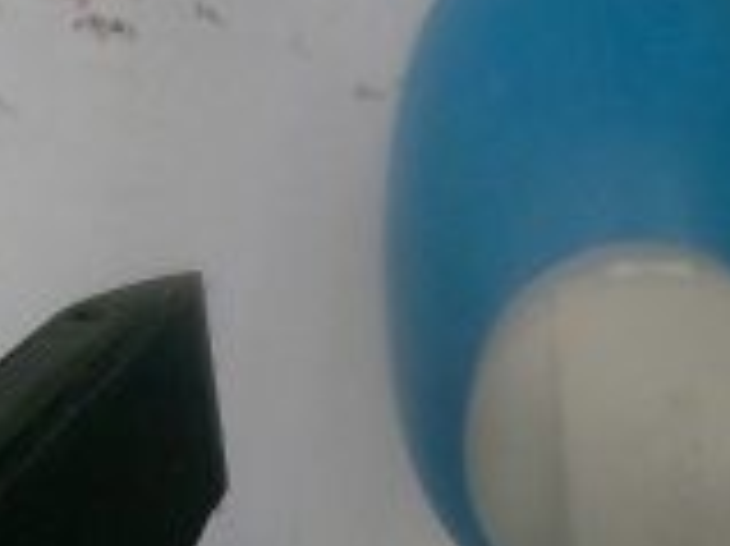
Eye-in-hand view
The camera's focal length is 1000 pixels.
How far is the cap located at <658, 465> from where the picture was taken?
7.8 cm

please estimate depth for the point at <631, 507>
7.8 cm

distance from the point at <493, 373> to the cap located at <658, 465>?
1.8 cm

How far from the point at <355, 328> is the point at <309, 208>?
3.7 cm

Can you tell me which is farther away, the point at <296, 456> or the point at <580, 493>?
the point at <296, 456>

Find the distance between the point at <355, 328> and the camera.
29.1 cm

